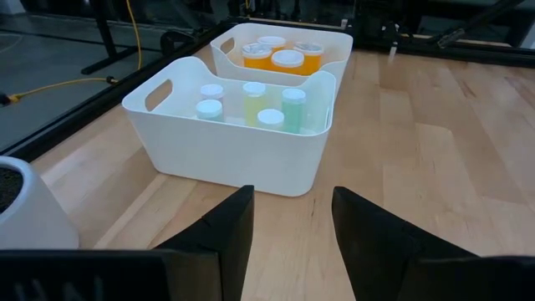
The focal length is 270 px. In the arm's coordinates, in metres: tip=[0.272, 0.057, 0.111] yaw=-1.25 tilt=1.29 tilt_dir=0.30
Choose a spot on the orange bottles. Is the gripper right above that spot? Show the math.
Orange bottles: at (287, 58)
Spot straight below the gripper: below the picture
Error right in the picture ≈ 0.016 m
Error up in the picture ≈ 0.304 m
Picture right, in the arm's axes = (cos(yaw), sin(yaw)) = (cos(-1.25), sin(-1.25)) = (0.315, -0.949)
Picture up, in the arm's axes = (-sin(yaw), cos(yaw)) = (0.949, 0.315)
Move = error right × picture right + error up × picture up = 0.016 × (0.315, -0.949) + 0.304 × (0.949, 0.315) = (0.294, 0.081) m
Target = tip + move = (0.272, 0.057) + (0.294, 0.081) = (0.566, 0.138) m
Distance to move = √(0.294² + 0.081²) = 0.305 m
Lined up (within 0.02 m)? 0.305 ≥ 0.02, so no
